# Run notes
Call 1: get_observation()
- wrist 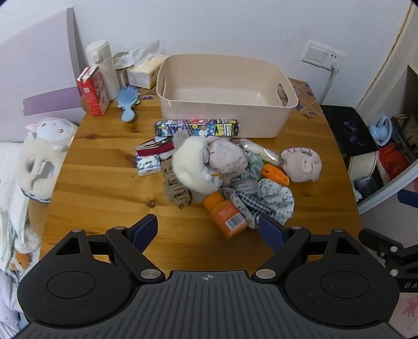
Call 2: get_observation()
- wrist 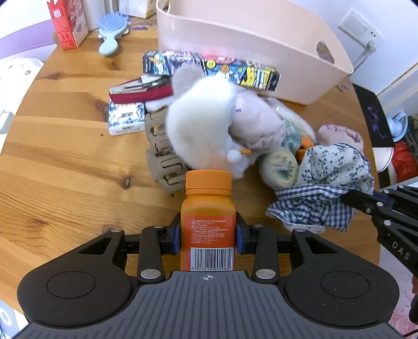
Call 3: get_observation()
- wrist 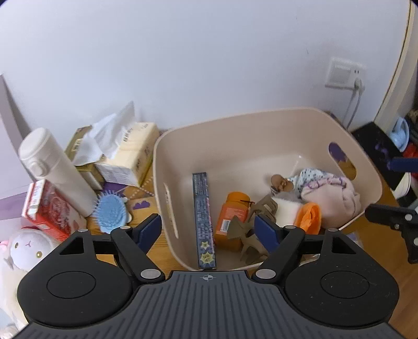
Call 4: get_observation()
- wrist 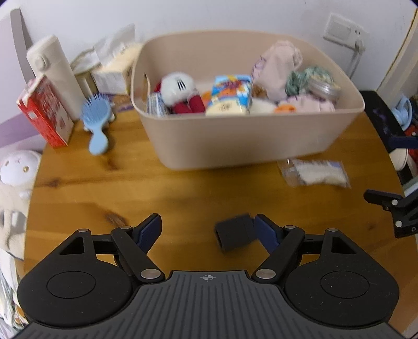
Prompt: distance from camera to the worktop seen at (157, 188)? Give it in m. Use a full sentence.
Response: The distance from the camera to the worktop seen at (157, 188) is 0.260 metres.

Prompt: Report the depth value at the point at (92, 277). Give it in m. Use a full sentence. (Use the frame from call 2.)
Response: The distance from the camera to the point at (92, 277) is 0.053 metres.

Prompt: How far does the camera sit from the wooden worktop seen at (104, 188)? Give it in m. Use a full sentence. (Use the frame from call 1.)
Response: The distance from the camera to the wooden worktop seen at (104, 188) is 0.373 metres.

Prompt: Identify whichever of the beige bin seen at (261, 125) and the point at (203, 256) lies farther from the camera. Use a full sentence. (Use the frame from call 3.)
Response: Ranking the beige bin seen at (261, 125) and the point at (203, 256) by depth, the farther comes out as the beige bin seen at (261, 125).

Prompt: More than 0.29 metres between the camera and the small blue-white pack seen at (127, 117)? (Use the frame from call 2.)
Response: no

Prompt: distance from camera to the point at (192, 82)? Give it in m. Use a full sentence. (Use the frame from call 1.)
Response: Seen from the camera, the point at (192, 82) lies at a depth of 0.514 metres.

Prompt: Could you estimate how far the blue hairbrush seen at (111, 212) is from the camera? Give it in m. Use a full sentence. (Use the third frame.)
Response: The depth at the blue hairbrush seen at (111, 212) is 0.297 metres.

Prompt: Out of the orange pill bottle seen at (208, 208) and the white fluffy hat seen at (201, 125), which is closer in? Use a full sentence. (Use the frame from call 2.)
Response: Between the orange pill bottle seen at (208, 208) and the white fluffy hat seen at (201, 125), the one that comes first in depth is the orange pill bottle.

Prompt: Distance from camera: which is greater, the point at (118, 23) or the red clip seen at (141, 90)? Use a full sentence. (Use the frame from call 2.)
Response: Seen from the camera, of the point at (118, 23) and the red clip seen at (141, 90) the further one is the point at (118, 23).

